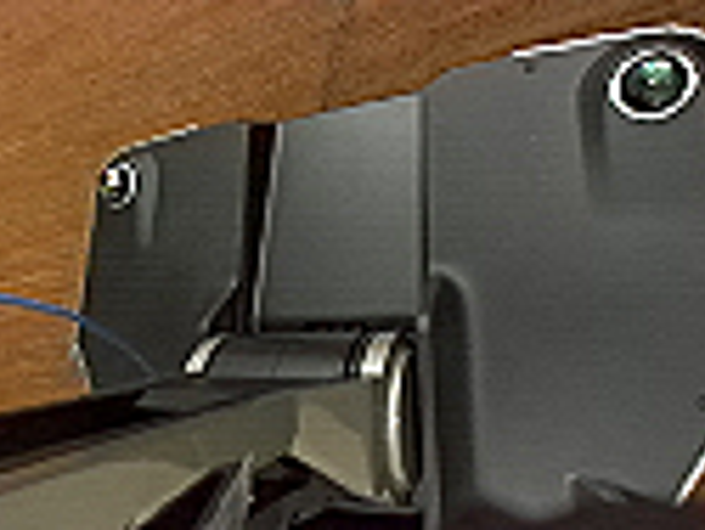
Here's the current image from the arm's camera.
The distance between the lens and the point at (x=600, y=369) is 37.6 centimetres.
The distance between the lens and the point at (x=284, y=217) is 52.8 centimetres.
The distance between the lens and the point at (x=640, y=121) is 38.6 centimetres.
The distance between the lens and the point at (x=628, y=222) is 38.0 centimetres.
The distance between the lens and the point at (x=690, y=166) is 37.0 centimetres.
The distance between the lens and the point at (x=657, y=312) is 36.6 centimetres.
